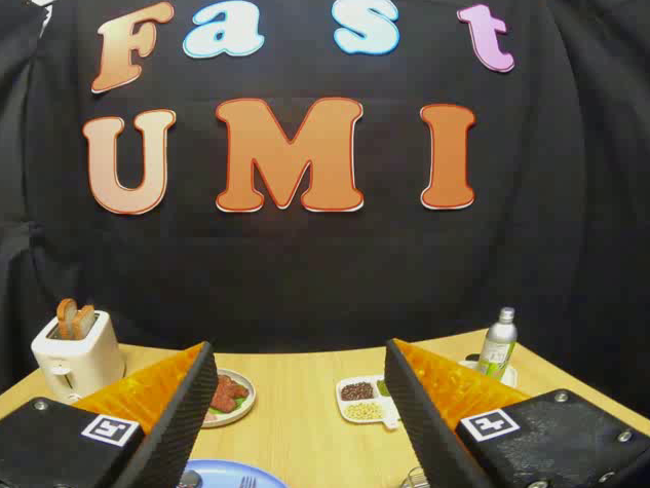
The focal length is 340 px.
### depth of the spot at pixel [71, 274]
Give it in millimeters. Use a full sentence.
The spot at pixel [71, 274] appears at a camera distance of 815mm.

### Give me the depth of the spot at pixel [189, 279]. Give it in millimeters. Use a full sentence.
From the lens, the spot at pixel [189, 279] is about 829mm away.

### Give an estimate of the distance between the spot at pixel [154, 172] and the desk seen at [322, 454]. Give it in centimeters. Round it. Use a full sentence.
The real-world distance between the spot at pixel [154, 172] and the desk seen at [322, 454] is approximately 80cm.

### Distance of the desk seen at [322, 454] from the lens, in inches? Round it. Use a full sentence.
The desk seen at [322, 454] lies at roughly 17in from the camera.

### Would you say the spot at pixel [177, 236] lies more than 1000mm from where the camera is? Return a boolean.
false

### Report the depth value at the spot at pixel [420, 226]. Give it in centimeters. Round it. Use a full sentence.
In camera coordinates, the spot at pixel [420, 226] has a depth of 85cm.

